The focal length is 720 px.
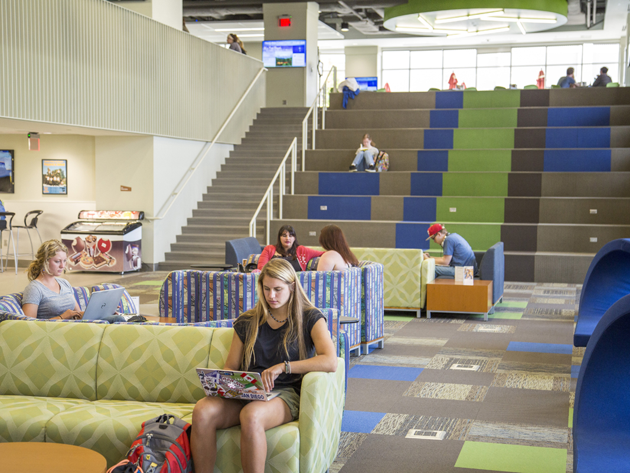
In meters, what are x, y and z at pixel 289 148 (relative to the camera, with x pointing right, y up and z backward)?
(-0.51, 1.73, -14.24)

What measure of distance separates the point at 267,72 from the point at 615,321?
1609 centimetres

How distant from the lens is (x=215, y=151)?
47.6 ft

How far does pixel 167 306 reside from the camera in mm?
6142

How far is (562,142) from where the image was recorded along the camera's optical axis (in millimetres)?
14080

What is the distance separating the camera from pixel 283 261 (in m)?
3.55

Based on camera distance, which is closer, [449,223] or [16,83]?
[16,83]

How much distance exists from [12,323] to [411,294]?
16.5 ft

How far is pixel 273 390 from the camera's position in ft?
11.1

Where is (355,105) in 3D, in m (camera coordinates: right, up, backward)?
(0.92, 2.99, -16.51)

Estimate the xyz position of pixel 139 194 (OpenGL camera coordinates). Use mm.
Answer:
(-2977, 717, -12295)

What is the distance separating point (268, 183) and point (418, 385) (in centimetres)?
911

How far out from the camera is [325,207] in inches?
526

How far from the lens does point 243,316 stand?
3.52m

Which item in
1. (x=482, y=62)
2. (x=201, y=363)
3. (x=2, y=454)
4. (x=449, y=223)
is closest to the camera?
(x=2, y=454)

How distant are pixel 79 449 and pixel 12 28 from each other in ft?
25.8

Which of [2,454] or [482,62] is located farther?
[482,62]

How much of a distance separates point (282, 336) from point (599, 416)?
1.43 meters

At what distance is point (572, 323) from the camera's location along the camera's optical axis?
25.6 feet

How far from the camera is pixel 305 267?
709 centimetres

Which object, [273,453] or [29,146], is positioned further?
[29,146]

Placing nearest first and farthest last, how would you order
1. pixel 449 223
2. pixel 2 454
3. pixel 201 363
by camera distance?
1. pixel 2 454
2. pixel 201 363
3. pixel 449 223

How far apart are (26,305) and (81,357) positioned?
101cm
